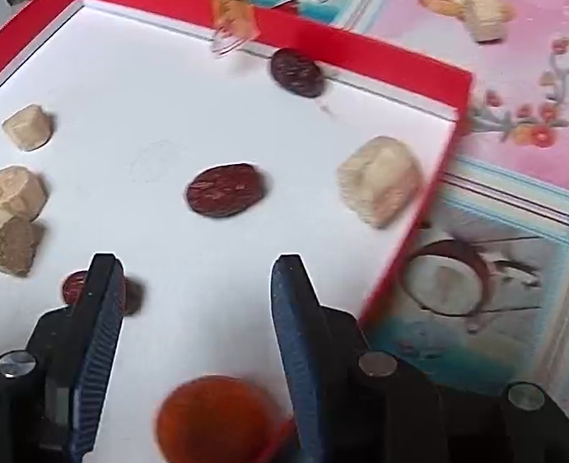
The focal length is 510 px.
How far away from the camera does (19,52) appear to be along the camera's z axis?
0.271m

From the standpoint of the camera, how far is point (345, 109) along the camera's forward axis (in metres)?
0.217

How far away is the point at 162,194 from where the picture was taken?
21.1 cm

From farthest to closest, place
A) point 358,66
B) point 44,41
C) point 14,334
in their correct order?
point 44,41
point 358,66
point 14,334

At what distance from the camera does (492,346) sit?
16.0cm

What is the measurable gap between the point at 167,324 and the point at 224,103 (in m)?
0.108

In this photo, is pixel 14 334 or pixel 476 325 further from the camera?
pixel 14 334

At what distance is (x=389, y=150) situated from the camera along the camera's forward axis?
17.6 cm

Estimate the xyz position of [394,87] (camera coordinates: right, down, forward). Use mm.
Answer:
(49, -60, 211)

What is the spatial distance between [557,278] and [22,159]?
25.0 cm

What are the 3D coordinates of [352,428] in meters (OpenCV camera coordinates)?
(0.011, 0.031, 0.076)

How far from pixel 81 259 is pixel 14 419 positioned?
0.144 meters

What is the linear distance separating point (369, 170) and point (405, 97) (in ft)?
0.184

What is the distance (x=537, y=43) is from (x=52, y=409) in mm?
249

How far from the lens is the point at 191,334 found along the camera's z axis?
179mm

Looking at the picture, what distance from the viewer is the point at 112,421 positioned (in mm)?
165

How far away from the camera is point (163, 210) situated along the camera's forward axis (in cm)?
20.6

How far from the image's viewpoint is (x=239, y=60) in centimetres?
24.4

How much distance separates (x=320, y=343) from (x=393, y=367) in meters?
0.015

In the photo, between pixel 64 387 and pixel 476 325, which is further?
pixel 476 325

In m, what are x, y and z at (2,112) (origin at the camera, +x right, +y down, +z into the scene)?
(-0.164, -0.066, 0.257)

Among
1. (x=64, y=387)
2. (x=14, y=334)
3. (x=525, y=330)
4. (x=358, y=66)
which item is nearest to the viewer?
(x=64, y=387)

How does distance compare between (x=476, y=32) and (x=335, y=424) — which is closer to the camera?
(x=335, y=424)
